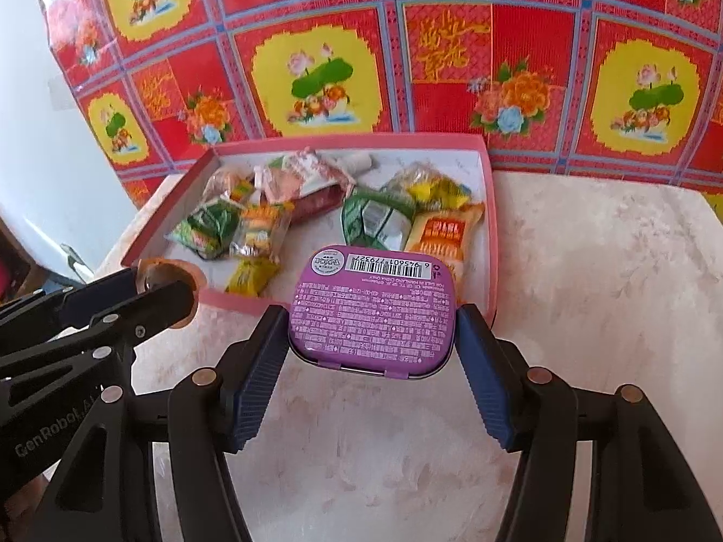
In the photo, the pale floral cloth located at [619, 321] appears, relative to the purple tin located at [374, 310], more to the right.
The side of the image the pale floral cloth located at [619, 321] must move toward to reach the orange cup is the left.
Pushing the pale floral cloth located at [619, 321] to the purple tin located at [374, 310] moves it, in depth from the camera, closer
